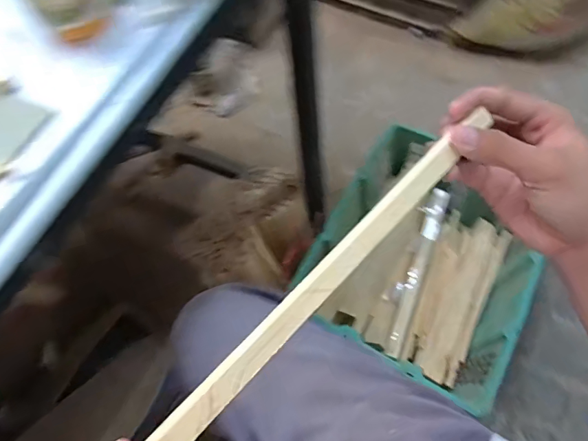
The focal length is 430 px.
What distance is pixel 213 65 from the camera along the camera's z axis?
1.330m

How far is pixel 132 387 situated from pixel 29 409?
0.600ft

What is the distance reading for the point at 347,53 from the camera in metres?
1.526

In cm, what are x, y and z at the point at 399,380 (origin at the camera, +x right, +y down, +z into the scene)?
(10.1, 15.3, 40.1)

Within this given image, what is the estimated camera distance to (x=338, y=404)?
1.230 ft

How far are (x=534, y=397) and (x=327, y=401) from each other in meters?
0.746

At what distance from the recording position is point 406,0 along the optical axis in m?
1.404

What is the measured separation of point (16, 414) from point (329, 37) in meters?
1.353

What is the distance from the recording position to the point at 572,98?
46.49 inches

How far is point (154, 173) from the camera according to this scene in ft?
3.798

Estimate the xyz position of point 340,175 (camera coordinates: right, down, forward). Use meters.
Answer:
(0.136, -0.128, 1.228)

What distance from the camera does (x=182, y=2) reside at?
0.358 meters

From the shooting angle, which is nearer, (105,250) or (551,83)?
(105,250)

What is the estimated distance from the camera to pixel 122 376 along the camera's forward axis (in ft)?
2.022

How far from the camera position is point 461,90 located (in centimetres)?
138.8

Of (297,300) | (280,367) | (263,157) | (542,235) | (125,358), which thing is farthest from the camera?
(263,157)

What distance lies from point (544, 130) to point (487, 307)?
0.731m

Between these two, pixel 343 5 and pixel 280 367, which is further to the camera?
pixel 343 5

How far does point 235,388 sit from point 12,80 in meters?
0.274

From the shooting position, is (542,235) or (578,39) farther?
(578,39)

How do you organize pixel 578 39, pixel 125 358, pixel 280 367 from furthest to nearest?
pixel 578 39 → pixel 125 358 → pixel 280 367

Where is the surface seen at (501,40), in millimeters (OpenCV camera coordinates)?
(607, -525, 1230)

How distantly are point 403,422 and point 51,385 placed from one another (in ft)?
1.827
